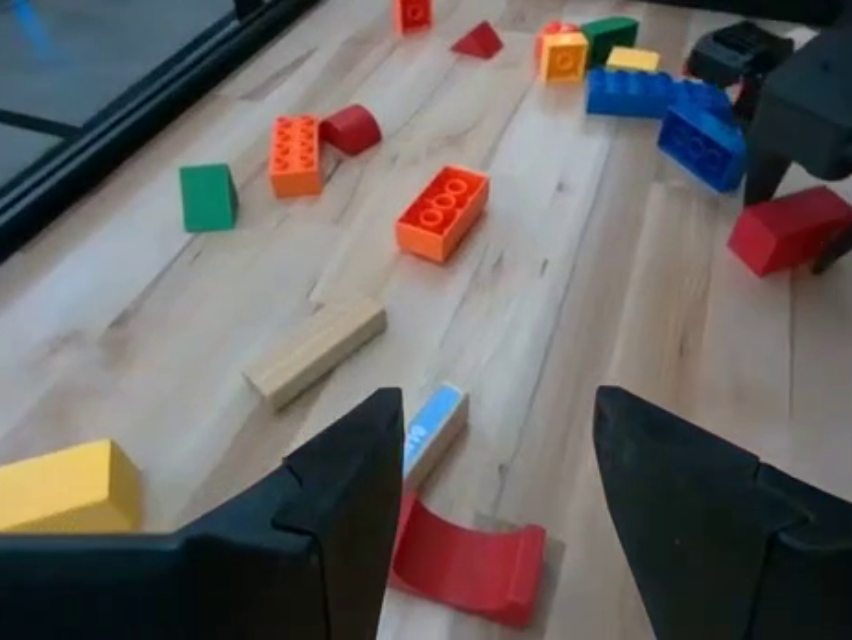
- Were the tan bar dragged directly toward the gripper, would it drift right or left in this view?
- Right
- Counting everything to the gripper's right as seen by the camera, is the tan bar one of the things counted?
- No
